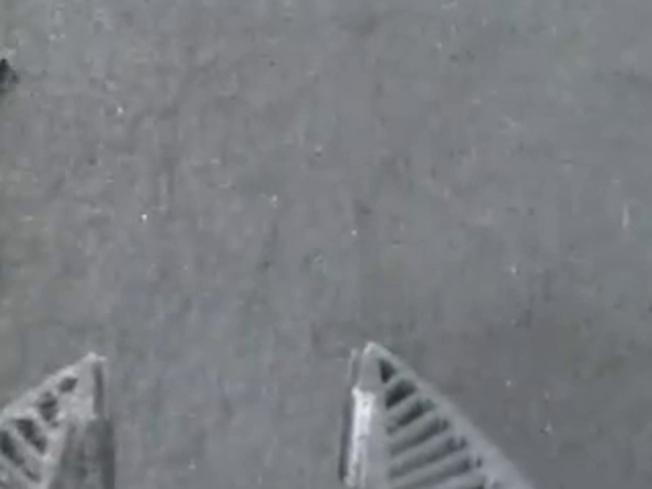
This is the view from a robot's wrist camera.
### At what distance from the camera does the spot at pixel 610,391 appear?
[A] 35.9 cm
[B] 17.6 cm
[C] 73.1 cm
B

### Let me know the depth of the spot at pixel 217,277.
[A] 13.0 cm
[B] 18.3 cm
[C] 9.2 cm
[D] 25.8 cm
B

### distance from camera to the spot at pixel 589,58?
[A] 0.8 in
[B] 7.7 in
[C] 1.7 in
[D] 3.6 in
B

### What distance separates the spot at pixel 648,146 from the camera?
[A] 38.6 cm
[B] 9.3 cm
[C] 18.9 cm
C

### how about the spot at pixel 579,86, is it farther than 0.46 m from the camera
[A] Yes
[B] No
B

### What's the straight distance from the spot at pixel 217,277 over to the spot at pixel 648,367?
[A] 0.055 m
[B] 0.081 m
B

